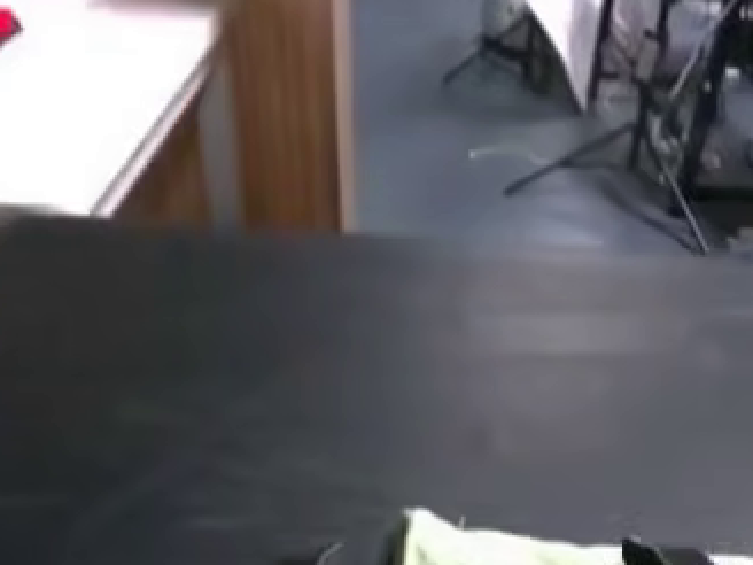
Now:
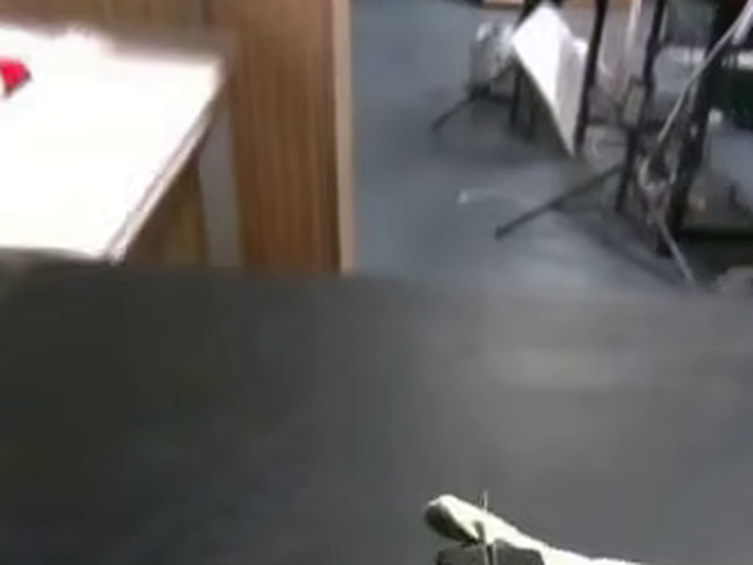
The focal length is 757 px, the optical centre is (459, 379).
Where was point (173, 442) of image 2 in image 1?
[155, 406]
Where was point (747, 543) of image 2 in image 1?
[740, 515]
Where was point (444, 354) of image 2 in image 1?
[436, 318]
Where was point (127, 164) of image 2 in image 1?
[118, 118]
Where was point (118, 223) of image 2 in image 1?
[109, 179]
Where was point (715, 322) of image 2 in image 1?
[717, 286]
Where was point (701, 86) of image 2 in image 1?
[717, 39]
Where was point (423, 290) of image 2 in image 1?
[417, 251]
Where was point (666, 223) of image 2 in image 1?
[679, 182]
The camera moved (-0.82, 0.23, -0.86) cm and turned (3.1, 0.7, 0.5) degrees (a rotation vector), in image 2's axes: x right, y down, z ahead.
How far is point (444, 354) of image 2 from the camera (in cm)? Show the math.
In image 1: (436, 318)
Lens distortion: small
Without the rotation = (436, 318) rotated by (-3.1, -0.7, -0.5) degrees = (426, 359)
Disparity in x = 426 - 444 = -18 px
Pixels from centre = 426 - 459 = -33 px
Depth = (focal length * move right - pixels from centre * move ahead) / disparity = (757 * (-0.82) - (-33) * (-0.86)) / (-18) = (-620.74 - 28.38) / (-18) = -649.12 / (-18) = 36.1 cm
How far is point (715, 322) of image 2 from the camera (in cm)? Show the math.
In image 1: (717, 286)
Lens distortion: small
Without the rotation = (717, 286) rotated by (-3.1, -0.7, -0.5) degrees = (705, 325)
Disparity in x = 705 - 715 = -10 px
Pixels from centre = 705 - 459 = 246 px
Depth = (focal length * move right - pixels from centre * move ahead) / disparity = (757 * (-0.82) - 246 * (-0.86)) / (-10) = (-620.74 - (-211.56)) / (-10) = -409.18 / (-10) = 40.9 cm
